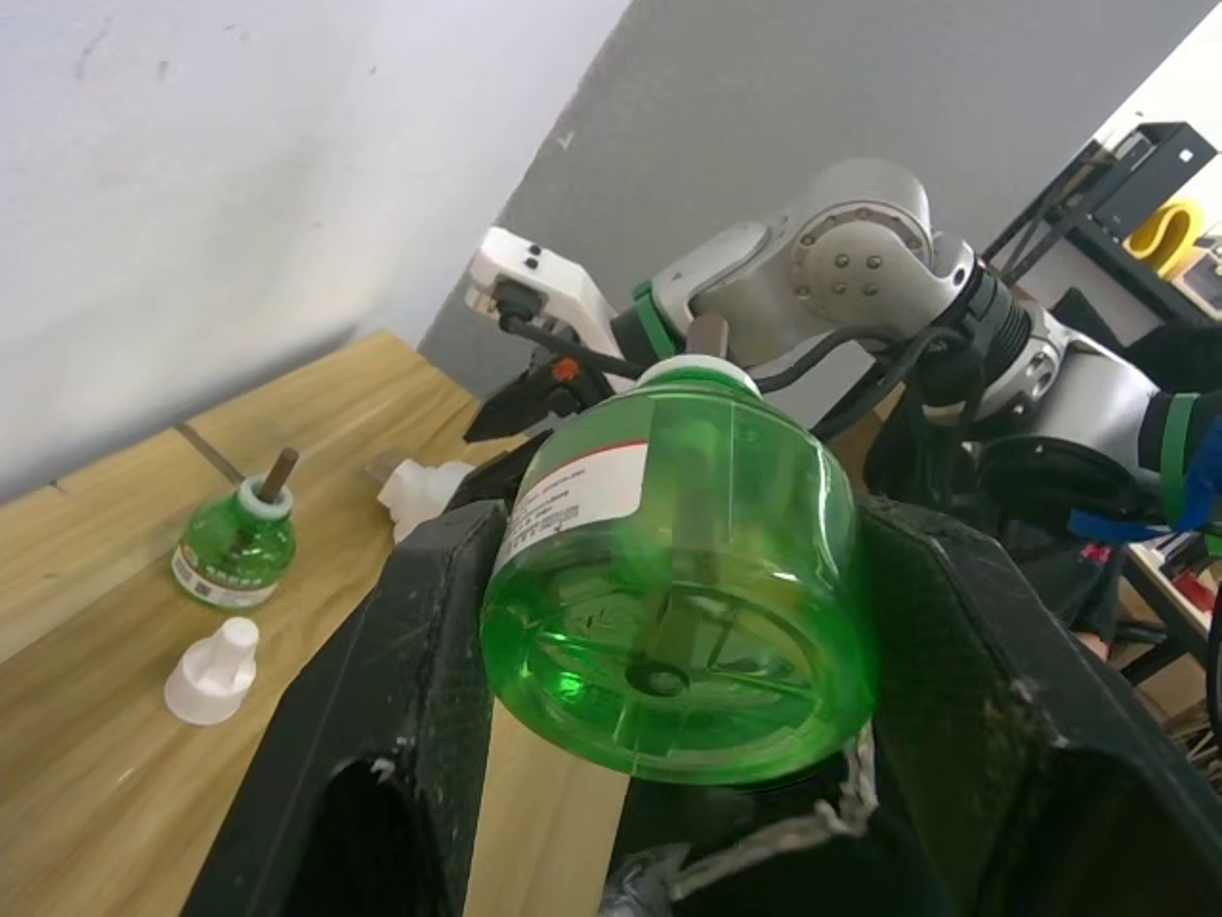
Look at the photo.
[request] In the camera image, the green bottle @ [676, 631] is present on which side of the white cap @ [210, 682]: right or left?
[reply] Right.
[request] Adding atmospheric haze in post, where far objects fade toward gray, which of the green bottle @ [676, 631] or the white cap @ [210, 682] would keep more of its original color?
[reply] The green bottle.
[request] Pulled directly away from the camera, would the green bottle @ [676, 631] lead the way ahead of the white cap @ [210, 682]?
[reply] No.
